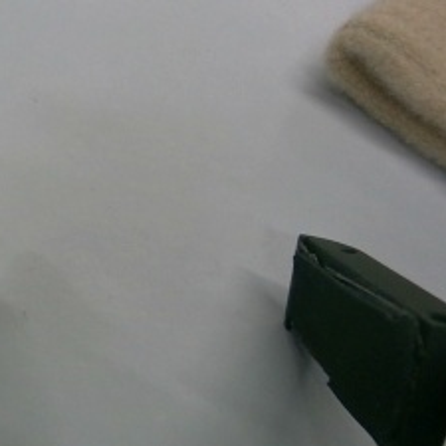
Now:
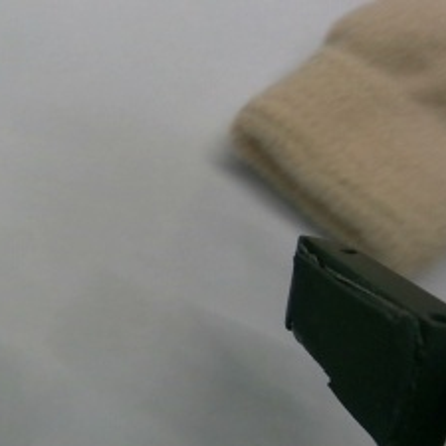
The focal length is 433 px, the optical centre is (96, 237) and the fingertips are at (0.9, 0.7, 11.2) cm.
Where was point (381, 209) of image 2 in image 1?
out of view
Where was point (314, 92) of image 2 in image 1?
[427, 6]
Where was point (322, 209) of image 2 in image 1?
[435, 132]
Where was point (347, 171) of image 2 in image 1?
out of view
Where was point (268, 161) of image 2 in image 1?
[372, 82]
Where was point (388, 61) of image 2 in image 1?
out of view
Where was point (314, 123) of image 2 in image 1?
[429, 38]
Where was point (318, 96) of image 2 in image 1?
[431, 10]
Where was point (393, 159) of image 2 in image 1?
out of view
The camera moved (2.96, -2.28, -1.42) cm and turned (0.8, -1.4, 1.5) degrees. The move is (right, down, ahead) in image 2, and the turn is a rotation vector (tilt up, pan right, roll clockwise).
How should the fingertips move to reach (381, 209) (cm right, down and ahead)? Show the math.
Match in image 1: out of view, so can't triangulate
Depth ≈ 12.8 cm
Right of the camera = (x − centre x) × depth ÷ focal length = (381 − 96) × 12.8 ÷ 433 = 8.4 cm
Down from the camera = (y − centre y) × depth ÷ focal length = (209 − 237) × 12.8 ÷ 433 = -0.8 cm
From the fingertips = (right, down, depth) − fingertips = (8.4, -0.8, 12.8) − (0.9, 0.7, 11.2) = (7.5, -1.5, 1.6) cm
Between the fingers? no
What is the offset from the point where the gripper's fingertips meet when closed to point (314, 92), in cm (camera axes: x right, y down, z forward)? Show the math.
Match in image 1: (427, 6)
Lens distortion: small
Corrected for the turn = (427, 6) rotated by (-0.8, 1.4, -1.5) degrees = (435, 1)
Disparity in x = 435 − 314 = 121 px
Pixels from centre = 435 − 96 = 339 px
Depth = (focal length × move right − pixels from centre × move ahead) ÷ disparity = (433 × 2.96 − 339 × (-1.42)) ÷ 121 = (1281.68 − (-481.38)) ÷ 121 = 1763.06 ÷ 121 = 14.6 cm
Right of the camera = (x − centre x) × depth ÷ focal length = (314 − 96) × 14.6 ÷ 433 = 7.4 cm
Down from the camera = (y − centre y) × depth ÷ focal length = (92 − 237) × 14.6 ÷ 433 = -4.9 cm
From the fingertips = (right, down, depth) − fingertips = (7.4, -4.9, 14.6) − (0.9, 0.7, 11.2) = (6.5, -5.6, 3.4) cm
Between the fingers? no
